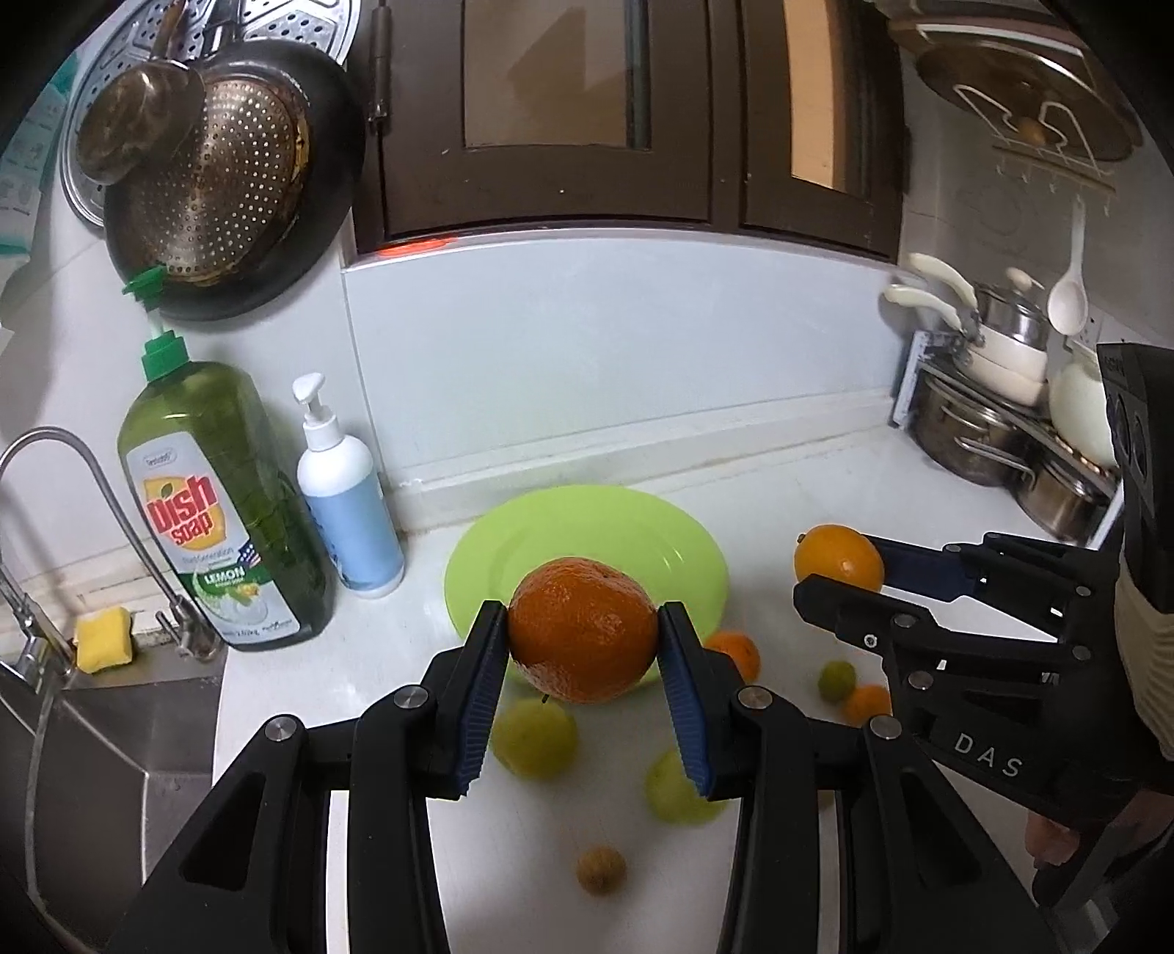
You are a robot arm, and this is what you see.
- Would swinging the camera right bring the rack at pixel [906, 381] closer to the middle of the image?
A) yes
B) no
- A
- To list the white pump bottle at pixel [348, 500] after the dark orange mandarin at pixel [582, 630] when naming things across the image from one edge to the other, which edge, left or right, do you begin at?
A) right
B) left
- A
